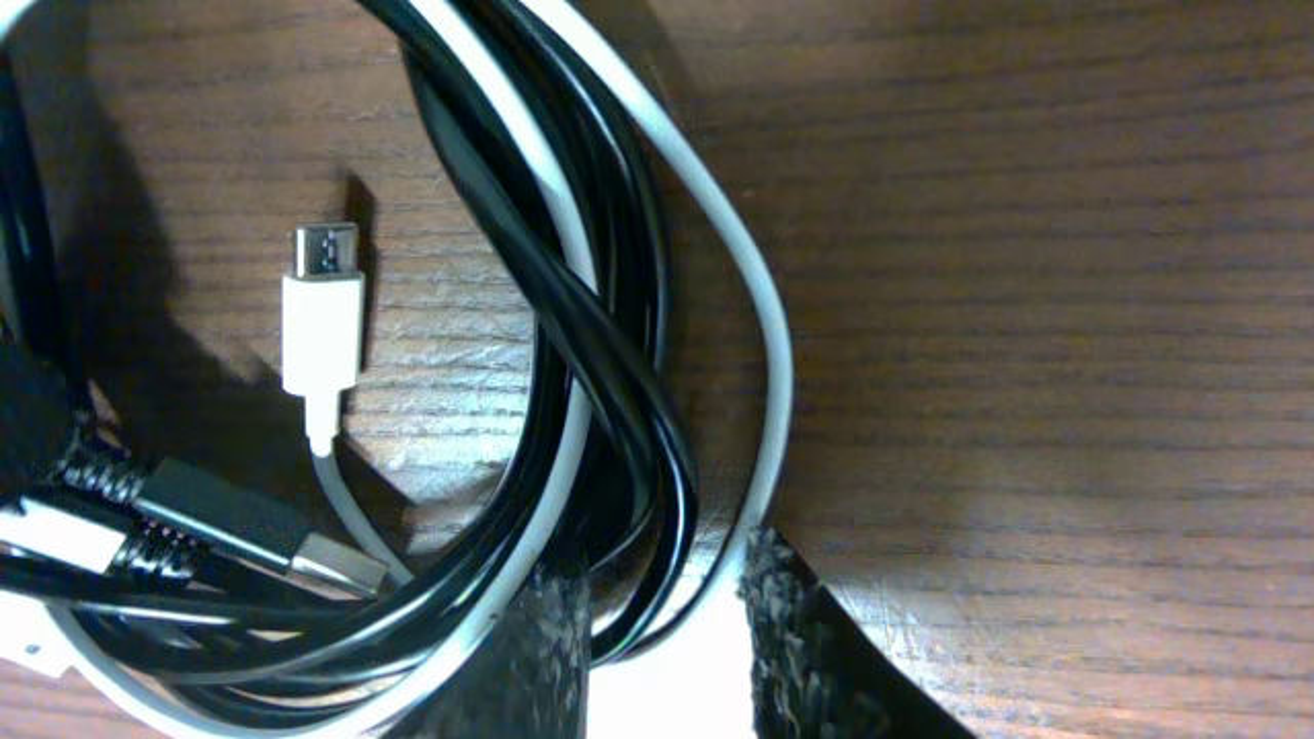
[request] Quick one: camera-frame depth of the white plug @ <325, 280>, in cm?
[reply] 9.1 centimetres.
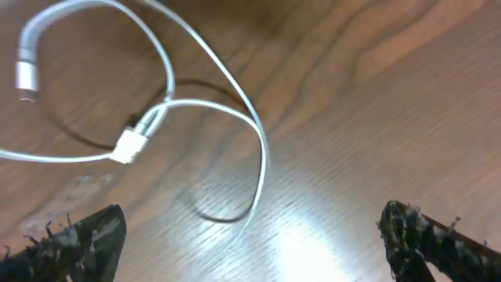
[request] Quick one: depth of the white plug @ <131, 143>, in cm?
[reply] 17.6 centimetres.
